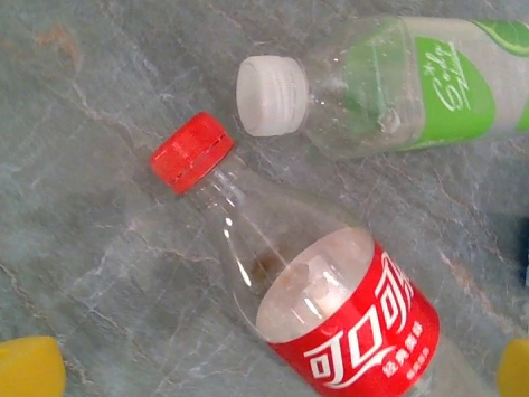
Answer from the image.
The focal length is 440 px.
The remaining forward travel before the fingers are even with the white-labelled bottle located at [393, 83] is 0.108 m.
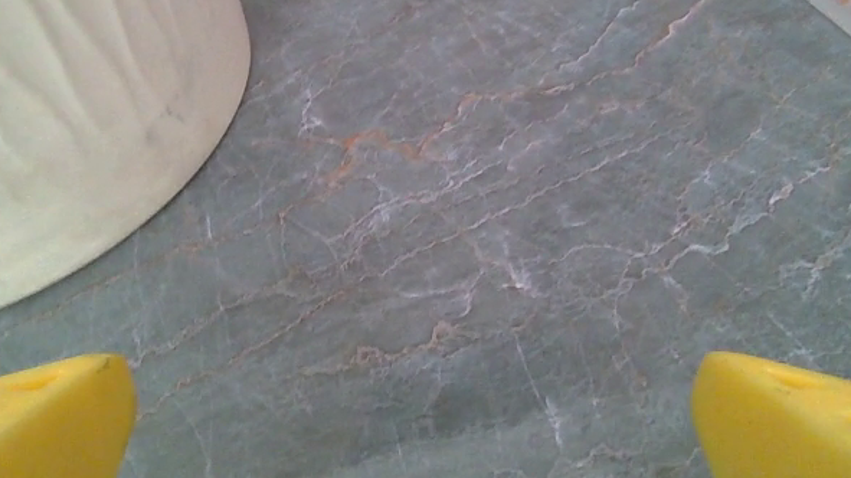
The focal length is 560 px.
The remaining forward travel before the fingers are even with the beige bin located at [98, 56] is 0.081 m.
